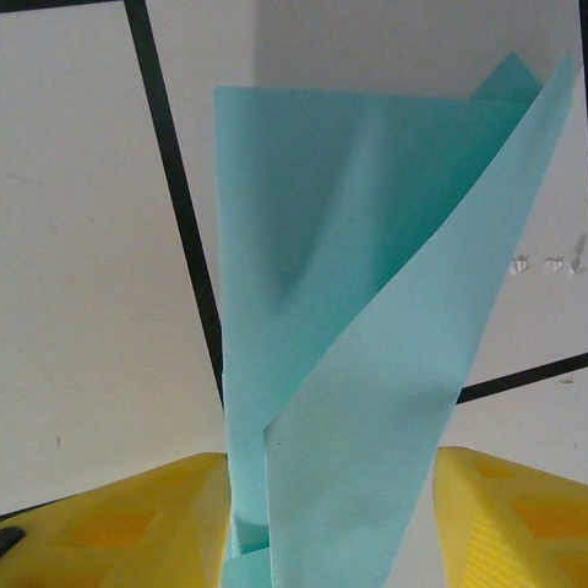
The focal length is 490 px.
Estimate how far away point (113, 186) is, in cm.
9.7
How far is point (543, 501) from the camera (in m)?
0.070
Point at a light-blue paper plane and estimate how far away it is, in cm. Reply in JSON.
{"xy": [375, 211], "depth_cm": 10.8}
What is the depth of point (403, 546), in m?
0.126
